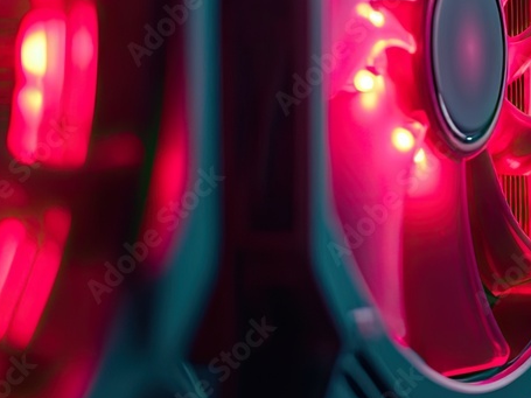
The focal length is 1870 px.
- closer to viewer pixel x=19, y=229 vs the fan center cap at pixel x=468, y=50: Pixel x=19, y=229.
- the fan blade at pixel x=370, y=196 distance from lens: 0.342 m.
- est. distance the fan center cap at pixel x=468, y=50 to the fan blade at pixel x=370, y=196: 0.038 m.
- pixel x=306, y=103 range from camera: 0.306 m.
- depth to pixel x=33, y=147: 0.286 m.
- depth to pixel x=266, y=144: 0.305 m.
